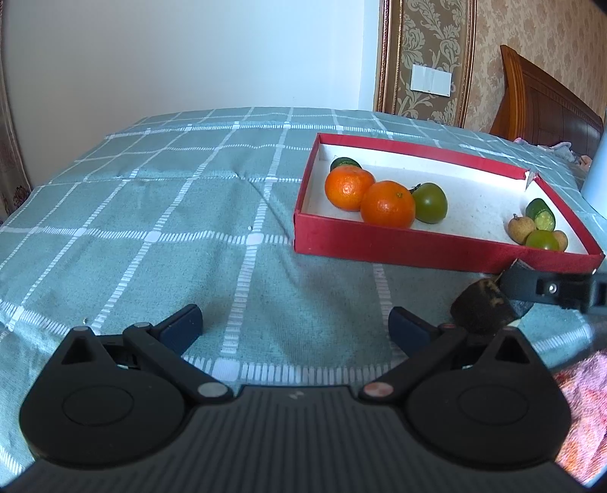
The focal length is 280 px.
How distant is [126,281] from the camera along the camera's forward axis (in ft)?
0.561

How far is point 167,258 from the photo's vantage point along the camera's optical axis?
0.191 metres

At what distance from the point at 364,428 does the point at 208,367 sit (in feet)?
0.333

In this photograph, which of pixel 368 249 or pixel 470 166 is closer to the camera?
pixel 368 249

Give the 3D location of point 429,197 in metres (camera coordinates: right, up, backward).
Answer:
(0.111, 0.035, -0.214)

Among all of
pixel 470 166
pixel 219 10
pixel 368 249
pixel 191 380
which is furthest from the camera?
pixel 219 10

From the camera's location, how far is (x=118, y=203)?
253mm

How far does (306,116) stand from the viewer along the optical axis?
1.716 feet

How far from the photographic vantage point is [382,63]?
26.64 inches

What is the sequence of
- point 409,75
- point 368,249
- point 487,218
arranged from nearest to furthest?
point 368,249 → point 487,218 → point 409,75

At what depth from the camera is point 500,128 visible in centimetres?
88.4

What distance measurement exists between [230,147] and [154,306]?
0.908 ft

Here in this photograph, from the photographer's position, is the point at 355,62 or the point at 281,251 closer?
the point at 281,251

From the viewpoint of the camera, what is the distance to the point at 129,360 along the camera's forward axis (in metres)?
0.083

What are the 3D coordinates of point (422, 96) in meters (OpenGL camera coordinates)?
(0.415, 0.467, -0.771)

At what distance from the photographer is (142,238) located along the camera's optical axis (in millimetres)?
209

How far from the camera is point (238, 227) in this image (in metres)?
0.222

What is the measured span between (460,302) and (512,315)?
0.109 ft

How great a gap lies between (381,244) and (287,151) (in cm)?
22.6

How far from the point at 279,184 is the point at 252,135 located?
0.173 meters

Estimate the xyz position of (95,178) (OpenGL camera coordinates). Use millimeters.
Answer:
(-268, 82, -303)

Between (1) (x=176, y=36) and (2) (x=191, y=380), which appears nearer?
(2) (x=191, y=380)

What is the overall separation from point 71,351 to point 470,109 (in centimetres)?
125.7
